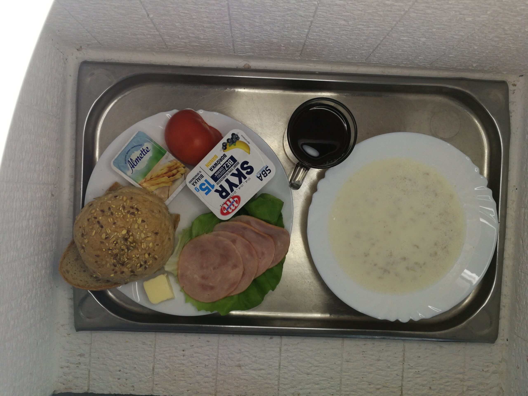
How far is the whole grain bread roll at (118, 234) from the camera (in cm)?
46.1
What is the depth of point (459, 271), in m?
0.496
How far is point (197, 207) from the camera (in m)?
0.497
